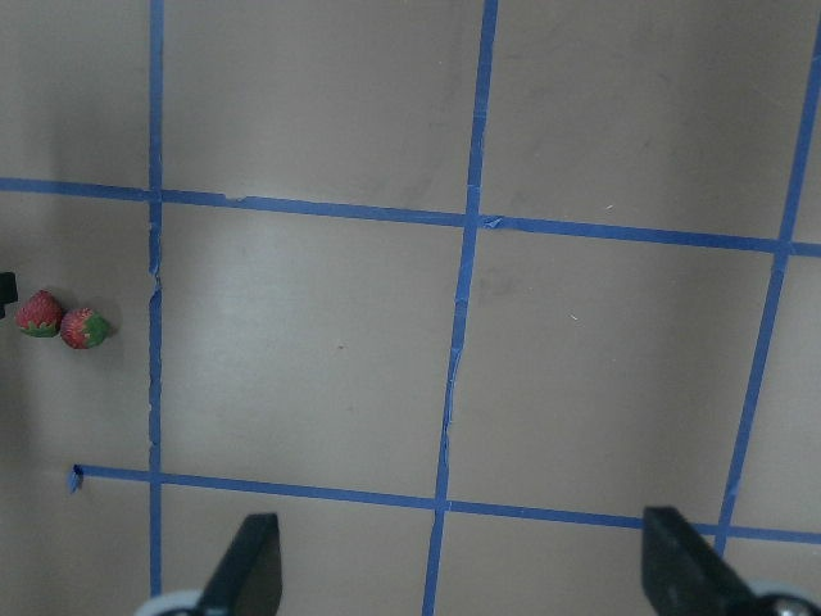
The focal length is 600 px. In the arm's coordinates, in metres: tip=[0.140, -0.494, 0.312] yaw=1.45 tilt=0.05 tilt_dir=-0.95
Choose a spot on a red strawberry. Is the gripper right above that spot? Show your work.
Red strawberry: pixel (39, 320)
Spot straight below the gripper: (444, 328)
Gap right in the picture: about -0.312 m
Gap up in the picture: about 0.017 m
Picture right, in the arm's axes = (cos(yaw), sin(yaw)) = (cos(1.45), sin(1.45)) = (0.121, 0.993)
Picture up, in the arm's axes = (-sin(yaw), cos(yaw)) = (-0.993, 0.121)
Move = gap right * picture right + gap up * picture up = -0.312 * (0.121, 0.993) + 0.017 * (-0.993, 0.121) = (-0.055, -0.308) m
New position = tip + move = (0.140, -0.494) + (-0.055, -0.308) = (0.085, -0.802) m
Distance to move = sqrt((-0.055)^2 + (-0.308)^2) = 0.313 m
Lined up (within 0.02 m)? 0.313 >= 0.02, so no
